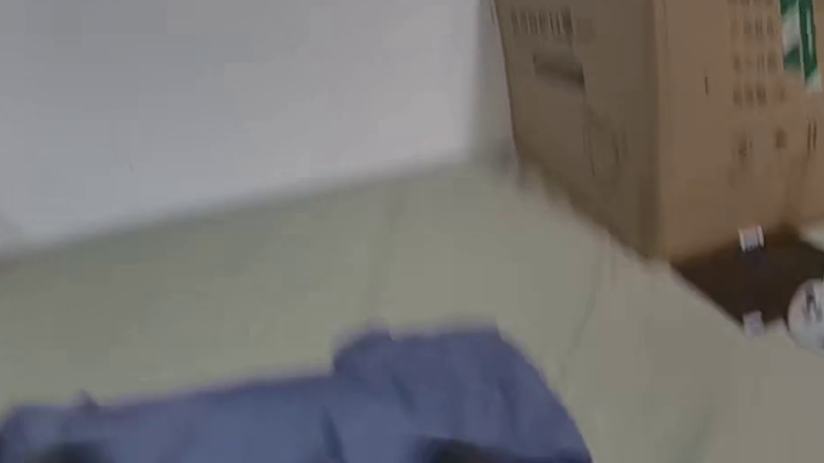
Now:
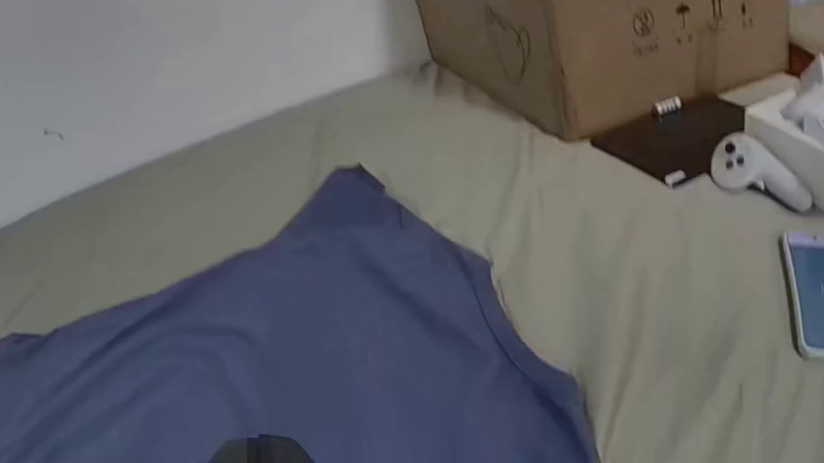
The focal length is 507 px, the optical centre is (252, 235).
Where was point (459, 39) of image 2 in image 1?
[549, 133]
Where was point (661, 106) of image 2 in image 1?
[744, 236]
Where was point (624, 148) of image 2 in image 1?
[704, 278]
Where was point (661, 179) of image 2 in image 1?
[739, 319]
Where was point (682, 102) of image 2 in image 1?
[765, 234]
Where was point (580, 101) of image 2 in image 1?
[668, 221]
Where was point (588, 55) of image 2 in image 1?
[685, 176]
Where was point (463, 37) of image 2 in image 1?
[553, 131]
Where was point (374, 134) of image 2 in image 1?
[451, 230]
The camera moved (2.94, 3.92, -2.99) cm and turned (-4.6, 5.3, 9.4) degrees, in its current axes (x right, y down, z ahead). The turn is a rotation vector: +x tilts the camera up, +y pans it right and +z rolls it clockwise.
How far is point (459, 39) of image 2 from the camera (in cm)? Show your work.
In image 1: (549, 133)
Lens distortion: too large to triangulate
Depth by eye ≈ 89.2 cm
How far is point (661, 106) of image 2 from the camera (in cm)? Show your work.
In image 1: (744, 236)
Lens distortion: too large to triangulate
Depth by eye ≈ 56.5 cm
